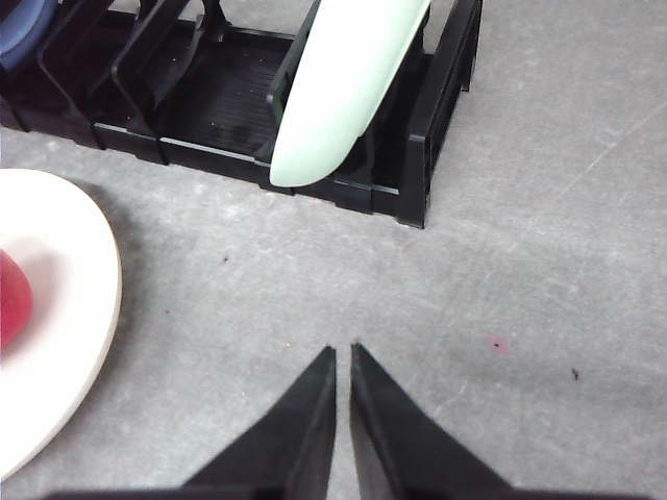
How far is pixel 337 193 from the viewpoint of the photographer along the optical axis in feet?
0.898

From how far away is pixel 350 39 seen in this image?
0.464ft

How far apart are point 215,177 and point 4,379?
166 mm

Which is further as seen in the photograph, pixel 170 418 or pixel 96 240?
pixel 96 240

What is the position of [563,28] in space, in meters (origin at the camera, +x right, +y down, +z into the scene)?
(0.149, -0.149, 0.320)

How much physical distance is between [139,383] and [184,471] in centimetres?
5.3

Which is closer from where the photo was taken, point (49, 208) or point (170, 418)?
point (170, 418)

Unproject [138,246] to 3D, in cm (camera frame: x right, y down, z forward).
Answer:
(-12.6, -0.2, 29.2)

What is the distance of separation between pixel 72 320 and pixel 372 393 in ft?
0.785

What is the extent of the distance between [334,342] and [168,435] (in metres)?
0.095

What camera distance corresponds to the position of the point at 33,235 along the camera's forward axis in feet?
1.006

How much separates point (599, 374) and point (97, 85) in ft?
1.127

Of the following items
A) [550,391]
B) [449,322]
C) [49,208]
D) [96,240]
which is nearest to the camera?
[550,391]

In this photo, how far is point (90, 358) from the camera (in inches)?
9.47

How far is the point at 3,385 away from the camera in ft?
0.863

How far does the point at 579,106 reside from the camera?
290 mm

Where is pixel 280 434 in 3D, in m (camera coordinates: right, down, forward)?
(-0.011, 0.032, 0.081)

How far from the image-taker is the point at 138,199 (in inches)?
12.09

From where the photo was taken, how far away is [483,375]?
230mm

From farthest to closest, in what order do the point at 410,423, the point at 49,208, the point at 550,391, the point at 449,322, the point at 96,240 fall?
the point at 49,208 → the point at 96,240 → the point at 449,322 → the point at 550,391 → the point at 410,423

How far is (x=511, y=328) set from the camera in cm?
23.7

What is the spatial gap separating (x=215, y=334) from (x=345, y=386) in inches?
3.06

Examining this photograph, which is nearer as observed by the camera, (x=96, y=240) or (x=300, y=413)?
(x=300, y=413)
